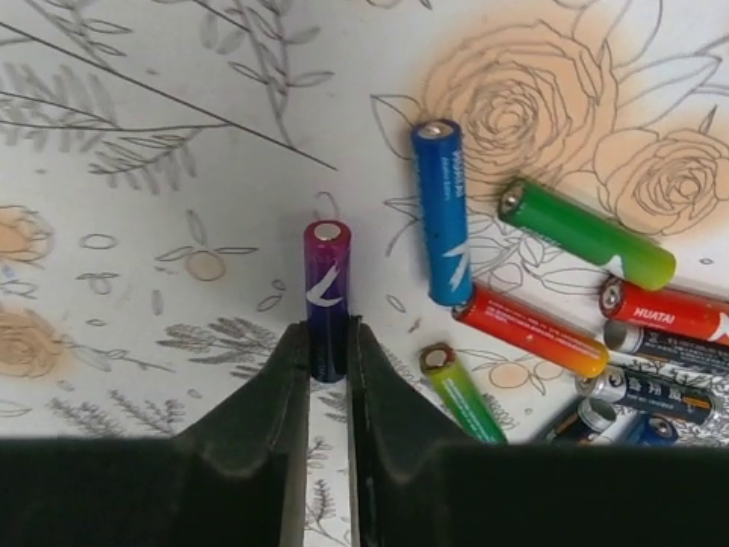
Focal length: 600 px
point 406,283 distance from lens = 5.8 in.
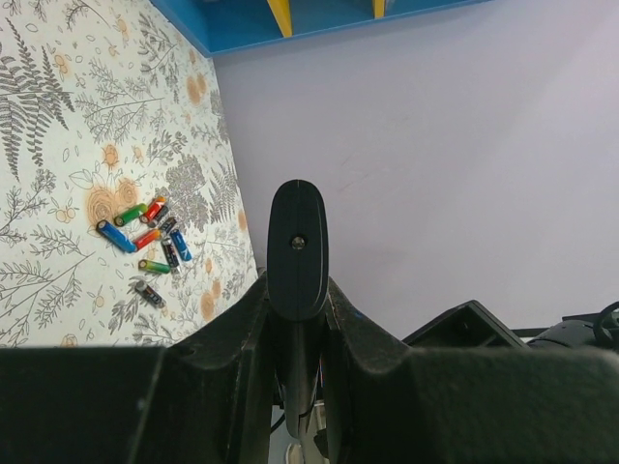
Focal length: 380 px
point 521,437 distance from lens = 1.2 in.
